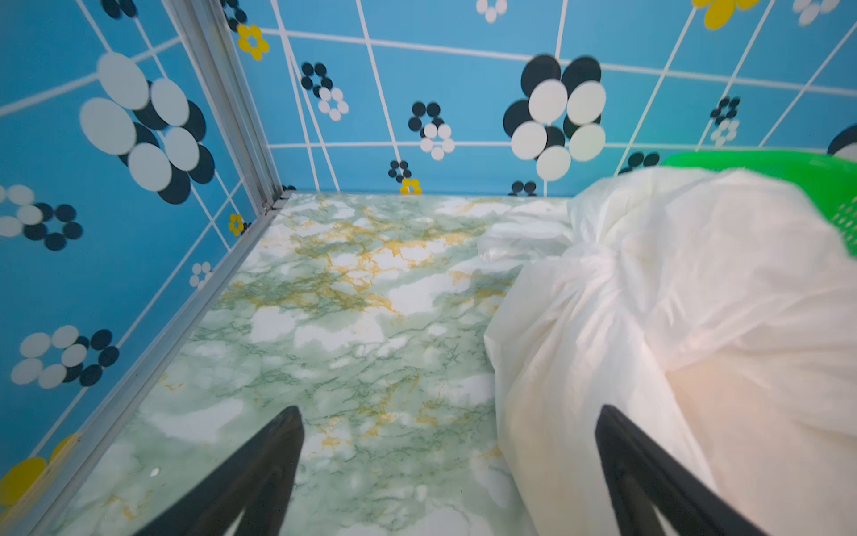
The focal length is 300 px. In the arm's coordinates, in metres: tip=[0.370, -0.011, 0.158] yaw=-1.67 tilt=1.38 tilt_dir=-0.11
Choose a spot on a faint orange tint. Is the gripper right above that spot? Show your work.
Faint orange tint: pixel (742, 398)
Where the gripper would land: below the image
Error right in the image ~ 0.133 m
Error up in the image ~ 0.021 m
Image right, in the arm's axes = (cos(yaw), sin(yaw)) = (cos(-1.67), sin(-1.67)) = (-0.099, -0.995)
Image up, in the arm's axes = (-sin(yaw), cos(yaw)) = (0.995, -0.099)
Move = error right * image right + error up * image up = 0.133 * (-0.099, -0.995) + 0.021 * (0.995, -0.099) = (0.008, -0.134) m
Goal = tip + move = (0.370, -0.011) + (0.008, -0.134) = (0.378, -0.145) m
Length of the move = sqrt(0.008**2 + (-0.134)**2) = 0.134 m
Lined up (within 0.02 m)? 0.134 >= 0.02, so no
